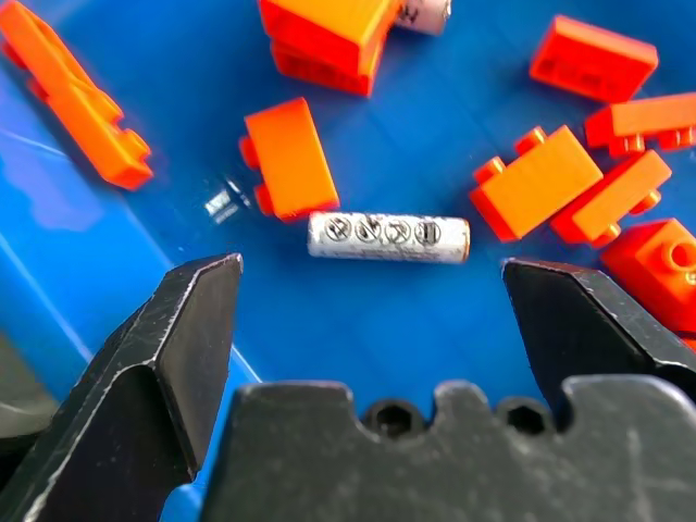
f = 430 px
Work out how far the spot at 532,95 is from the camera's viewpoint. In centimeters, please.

16.5 centimeters

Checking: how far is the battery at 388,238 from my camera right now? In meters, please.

0.145 meters

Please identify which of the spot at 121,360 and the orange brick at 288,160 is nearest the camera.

the spot at 121,360

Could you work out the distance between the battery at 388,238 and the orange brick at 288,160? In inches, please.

1.7 inches

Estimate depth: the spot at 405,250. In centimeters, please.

14.5 centimeters

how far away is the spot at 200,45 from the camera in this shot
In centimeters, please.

16.6 centimeters

